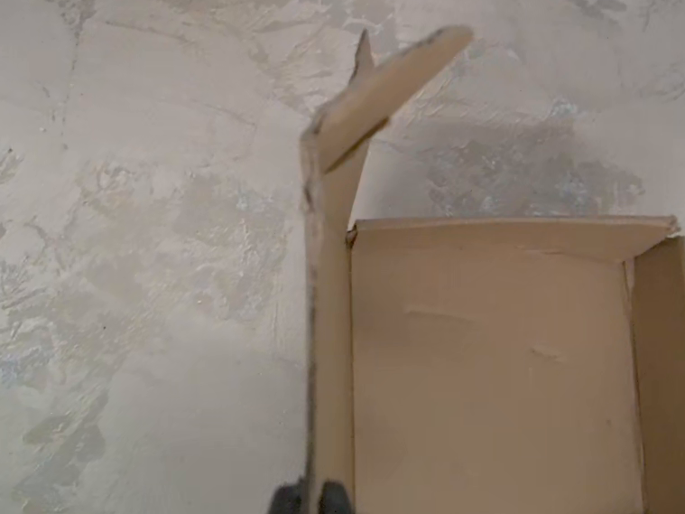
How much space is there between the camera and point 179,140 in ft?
1.278

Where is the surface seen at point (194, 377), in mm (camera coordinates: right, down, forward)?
(-87, 64, 361)

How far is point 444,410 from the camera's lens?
34.7cm

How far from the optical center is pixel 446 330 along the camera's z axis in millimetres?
352

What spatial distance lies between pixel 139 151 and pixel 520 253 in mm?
244

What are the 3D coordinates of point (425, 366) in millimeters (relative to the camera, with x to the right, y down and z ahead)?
(45, 54, 350)

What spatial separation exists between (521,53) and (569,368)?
0.186 metres

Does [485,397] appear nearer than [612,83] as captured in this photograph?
Yes

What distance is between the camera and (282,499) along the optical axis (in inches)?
3.68

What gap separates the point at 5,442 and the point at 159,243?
13.6 centimetres

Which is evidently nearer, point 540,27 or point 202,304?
point 202,304

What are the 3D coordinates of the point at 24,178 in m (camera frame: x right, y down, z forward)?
(-0.210, -0.049, 0.387)

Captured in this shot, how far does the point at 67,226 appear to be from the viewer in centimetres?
38.0

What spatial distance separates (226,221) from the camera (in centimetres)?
37.8

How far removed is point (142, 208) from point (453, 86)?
0.213 m

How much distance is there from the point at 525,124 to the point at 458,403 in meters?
0.165

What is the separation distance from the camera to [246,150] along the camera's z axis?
1.269 feet

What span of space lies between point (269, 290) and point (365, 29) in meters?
0.176

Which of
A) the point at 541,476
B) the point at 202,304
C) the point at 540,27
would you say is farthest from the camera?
the point at 540,27

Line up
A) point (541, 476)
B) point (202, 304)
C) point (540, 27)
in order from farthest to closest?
point (540, 27), point (202, 304), point (541, 476)

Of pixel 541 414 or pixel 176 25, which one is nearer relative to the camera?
pixel 541 414

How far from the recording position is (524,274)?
13.95 inches

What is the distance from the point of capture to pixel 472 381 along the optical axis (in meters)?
0.349
